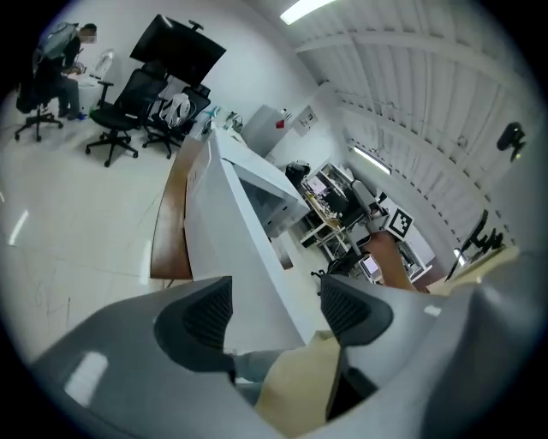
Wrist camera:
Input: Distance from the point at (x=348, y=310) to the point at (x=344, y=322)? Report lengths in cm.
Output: 1.0cm.
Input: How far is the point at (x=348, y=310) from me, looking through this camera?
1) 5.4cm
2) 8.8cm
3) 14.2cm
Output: 1)
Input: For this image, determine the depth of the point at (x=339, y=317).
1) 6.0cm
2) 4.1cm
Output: 1)
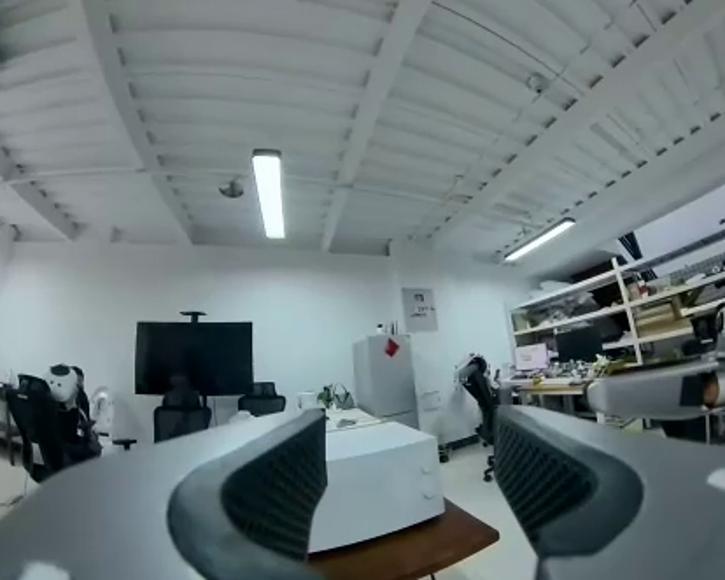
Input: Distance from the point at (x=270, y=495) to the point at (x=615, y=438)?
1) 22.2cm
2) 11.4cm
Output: 2)
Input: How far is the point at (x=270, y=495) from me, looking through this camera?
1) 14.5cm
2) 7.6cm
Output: 2)
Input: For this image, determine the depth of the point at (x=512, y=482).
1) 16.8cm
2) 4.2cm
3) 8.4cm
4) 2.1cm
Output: 3)
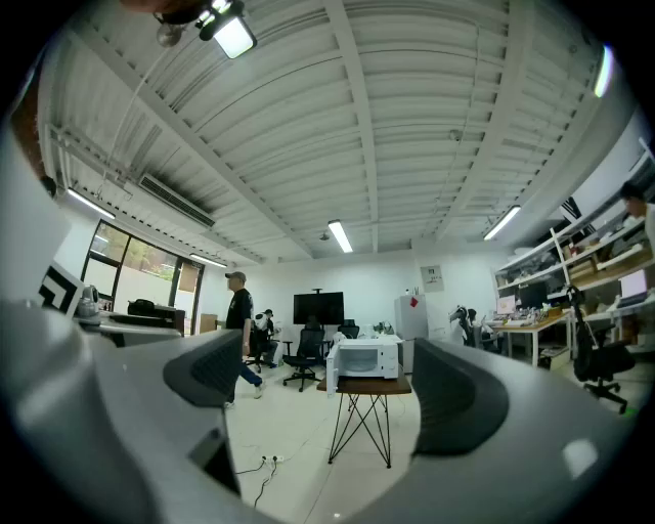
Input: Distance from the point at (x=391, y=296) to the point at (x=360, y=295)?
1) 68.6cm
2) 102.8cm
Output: 1)
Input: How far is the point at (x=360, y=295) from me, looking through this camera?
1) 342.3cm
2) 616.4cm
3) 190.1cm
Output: 1)
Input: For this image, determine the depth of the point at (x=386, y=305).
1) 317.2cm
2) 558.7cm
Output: 1)
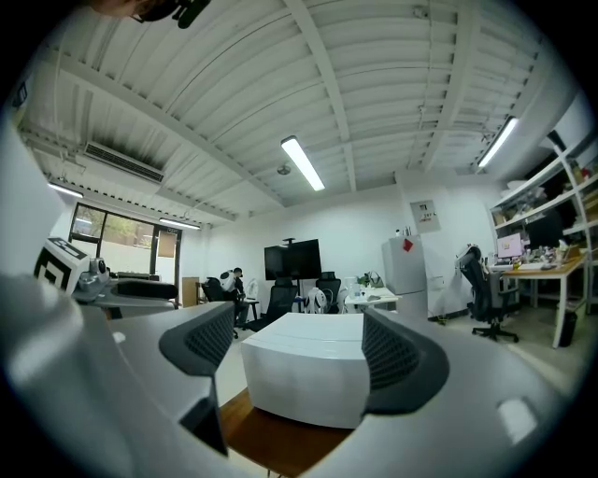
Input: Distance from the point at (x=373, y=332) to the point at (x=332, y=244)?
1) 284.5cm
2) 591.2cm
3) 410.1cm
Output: 1)
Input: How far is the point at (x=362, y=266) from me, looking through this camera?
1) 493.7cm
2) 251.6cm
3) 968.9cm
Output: 2)
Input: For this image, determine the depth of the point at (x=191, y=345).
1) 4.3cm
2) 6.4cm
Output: 1)
